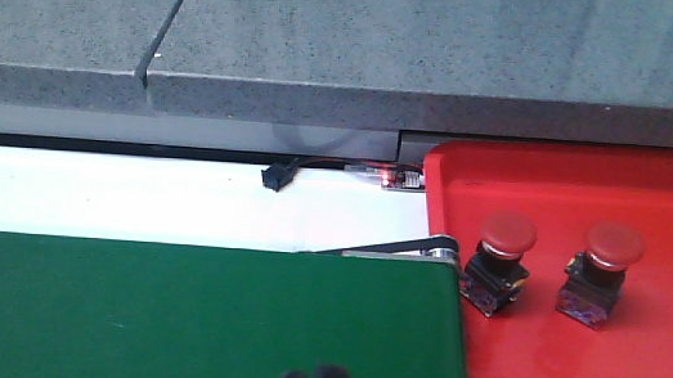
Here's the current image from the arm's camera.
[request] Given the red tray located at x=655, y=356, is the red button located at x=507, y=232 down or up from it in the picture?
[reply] Up.
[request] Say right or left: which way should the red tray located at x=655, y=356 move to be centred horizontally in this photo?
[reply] Left.
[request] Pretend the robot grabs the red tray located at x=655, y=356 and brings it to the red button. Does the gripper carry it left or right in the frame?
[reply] Left.
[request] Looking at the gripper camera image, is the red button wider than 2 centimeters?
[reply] Yep.
